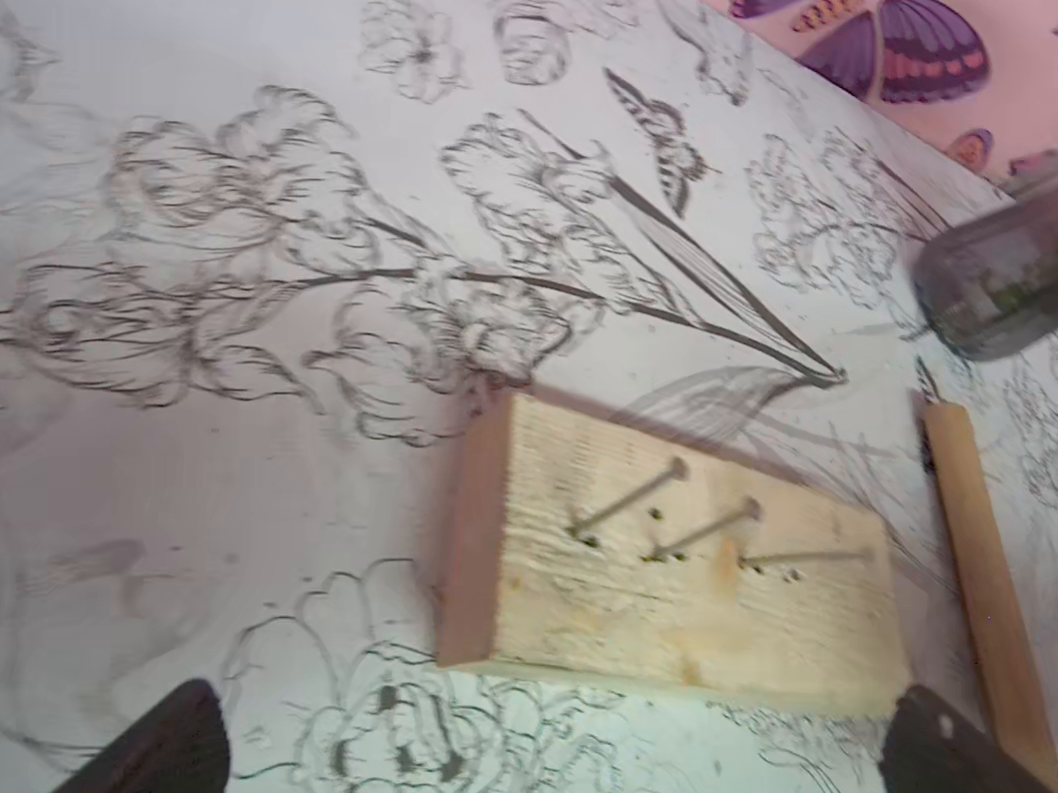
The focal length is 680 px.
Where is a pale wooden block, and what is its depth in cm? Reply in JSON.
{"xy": [555, 609], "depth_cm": 20.7}
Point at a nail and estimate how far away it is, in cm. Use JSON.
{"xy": [675, 471], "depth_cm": 25.7}
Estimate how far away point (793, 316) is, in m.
0.415
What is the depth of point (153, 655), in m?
0.181
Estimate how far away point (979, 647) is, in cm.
38.3
